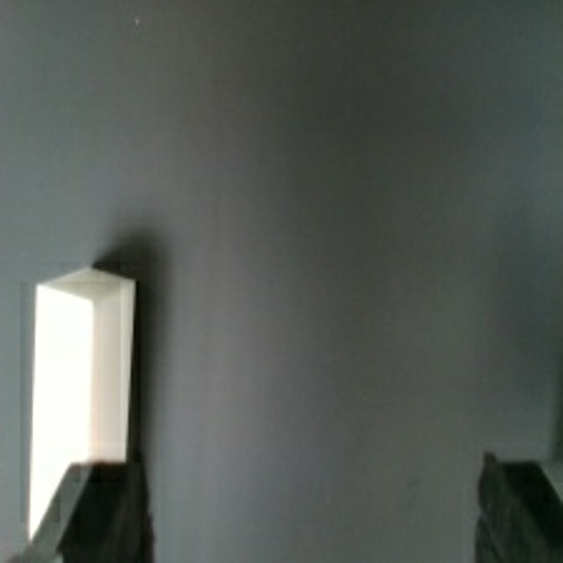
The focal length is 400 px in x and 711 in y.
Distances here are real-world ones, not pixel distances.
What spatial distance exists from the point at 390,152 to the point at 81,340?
119 millimetres

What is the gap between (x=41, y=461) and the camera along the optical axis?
0.471 feet

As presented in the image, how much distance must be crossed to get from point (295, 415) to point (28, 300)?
0.389ft

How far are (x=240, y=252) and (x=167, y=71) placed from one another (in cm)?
5.0

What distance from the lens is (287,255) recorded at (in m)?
0.159

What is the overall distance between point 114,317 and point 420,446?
0.123m

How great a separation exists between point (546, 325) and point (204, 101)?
139mm

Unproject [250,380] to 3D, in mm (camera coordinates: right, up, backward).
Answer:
(-15, -24, -164)

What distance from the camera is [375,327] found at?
0.514ft

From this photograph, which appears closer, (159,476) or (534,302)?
(534,302)

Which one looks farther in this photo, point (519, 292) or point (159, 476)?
point (159, 476)

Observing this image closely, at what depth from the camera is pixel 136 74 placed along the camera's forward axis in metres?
0.160

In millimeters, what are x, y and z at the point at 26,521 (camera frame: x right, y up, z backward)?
(-118, -63, -181)

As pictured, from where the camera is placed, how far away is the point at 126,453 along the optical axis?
0.171 m

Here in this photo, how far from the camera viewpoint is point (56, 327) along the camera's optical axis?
139mm

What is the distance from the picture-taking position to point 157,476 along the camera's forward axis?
0.171 m

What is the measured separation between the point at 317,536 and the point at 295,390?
0.118 ft

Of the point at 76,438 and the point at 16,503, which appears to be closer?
the point at 76,438

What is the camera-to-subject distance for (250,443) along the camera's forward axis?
0.544 feet

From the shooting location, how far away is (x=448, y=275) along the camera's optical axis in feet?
0.499

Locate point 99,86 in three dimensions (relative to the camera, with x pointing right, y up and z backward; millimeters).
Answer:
(-76, 44, -162)
